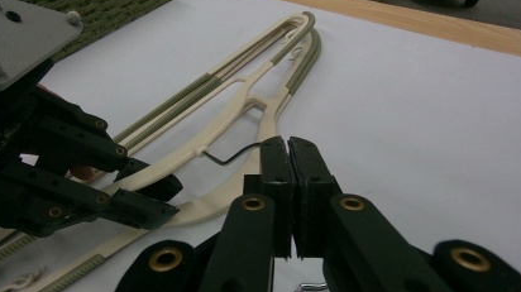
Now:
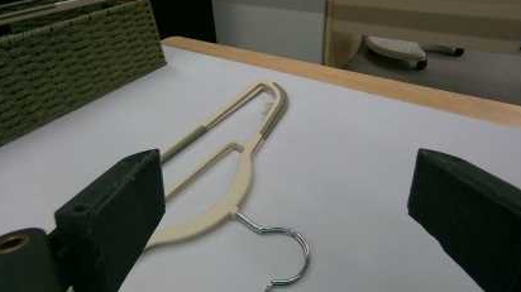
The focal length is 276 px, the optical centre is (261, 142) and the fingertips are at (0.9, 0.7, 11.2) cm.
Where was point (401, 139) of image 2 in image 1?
[469, 98]
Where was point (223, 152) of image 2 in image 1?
[240, 110]
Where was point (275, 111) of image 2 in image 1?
[305, 59]
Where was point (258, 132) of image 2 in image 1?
[284, 85]
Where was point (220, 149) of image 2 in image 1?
[237, 107]
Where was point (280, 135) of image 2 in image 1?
[310, 90]
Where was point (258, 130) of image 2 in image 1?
[284, 84]
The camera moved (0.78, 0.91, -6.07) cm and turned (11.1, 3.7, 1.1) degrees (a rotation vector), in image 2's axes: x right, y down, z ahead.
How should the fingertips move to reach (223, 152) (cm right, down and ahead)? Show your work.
Same point in image 1: (240, 110)
Lens distortion: small
Corrected for the turn = (240, 110) rotated by (-11.1, -3.7, -1.1) degrees = (222, 164)
Shift in y = 164 − 152 = 12 px
Pixels from centre = 164 − 142 = 22 px
Depth = (focal length × move down − pixels from centre × move ahead) / shift = (276 × 0.91 − 22 × (-6.07)) / 12 = (251.16 − (-133.54)) / 12 = 384.7 / 12 = 32.1 cm
Right of the camera = (x − centre x) × depth / focal length = (223 − 261) × 32.1 / 276 = -4.4 cm
Down from the camera = (y − centre y) × depth / focal length = (152 − 142) × 32.1 / 276 = 1.2 cm
From the fingertips = (right, down, depth) − fingertips = (-4.4, 1.2, 32.1) − (0.9, 0.7, 11.2) = (-5.3, 0.5, 20.9) cm
Between the fingers? no
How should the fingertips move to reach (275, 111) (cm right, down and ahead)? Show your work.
Same point in image 1: (305, 59)
Lens distortion: small
Corrected for the turn = (305, 59) rotated by (-11.1, -3.7, -1.1) degrees = (284, 115)
Shift in x = 284 − 275 = 9 px, too small to triangulate
Depth by eye ≈ 36.2 cm
Right of the camera = (x − centre x) × depth / focal length = (275 − 261) × 36.2 / 276 = 1.8 cm
Down from the camera = (y − centre y) × depth / focal length = (111 − 142) × 36.2 / 276 = -4.1 cm
From the fingertips = (right, down, depth) − fingertips = (1.8, -4.1, 36.2) − (0.9, 0.7, 11.2) = (0.9, -4.8, 25.0) cm
Between the fingers? no
